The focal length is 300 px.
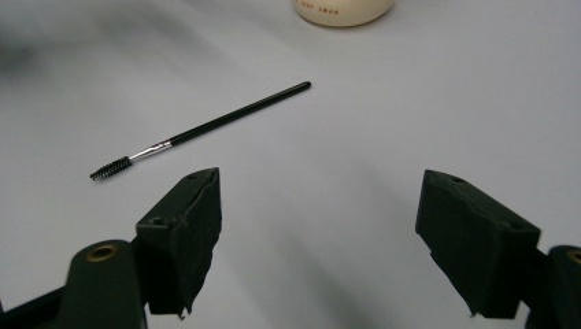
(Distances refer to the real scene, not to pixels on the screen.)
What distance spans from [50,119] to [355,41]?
10.55 inches

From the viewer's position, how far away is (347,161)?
194 mm

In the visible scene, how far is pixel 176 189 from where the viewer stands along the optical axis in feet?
0.279

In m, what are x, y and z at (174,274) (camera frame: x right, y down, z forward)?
(-0.027, 0.026, 0.069)

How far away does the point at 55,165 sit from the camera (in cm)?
21.8

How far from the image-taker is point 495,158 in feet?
0.604

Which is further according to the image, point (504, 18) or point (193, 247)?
point (504, 18)

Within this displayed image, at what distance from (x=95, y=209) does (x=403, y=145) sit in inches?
8.11

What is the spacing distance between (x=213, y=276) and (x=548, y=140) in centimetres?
22.1

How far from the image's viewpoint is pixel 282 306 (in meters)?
0.149

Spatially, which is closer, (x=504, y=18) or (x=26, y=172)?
(x=26, y=172)

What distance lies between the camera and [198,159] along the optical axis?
207 millimetres

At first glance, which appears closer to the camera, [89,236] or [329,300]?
[329,300]

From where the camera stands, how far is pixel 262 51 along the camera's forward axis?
268 mm

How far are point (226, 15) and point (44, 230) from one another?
249mm

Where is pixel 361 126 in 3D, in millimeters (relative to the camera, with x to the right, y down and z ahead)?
(50, -26, 208)

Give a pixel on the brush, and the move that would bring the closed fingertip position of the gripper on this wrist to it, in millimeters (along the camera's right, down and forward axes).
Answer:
(206, 126), offset (-70, -34, 107)

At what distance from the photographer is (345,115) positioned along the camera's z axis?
0.707 feet
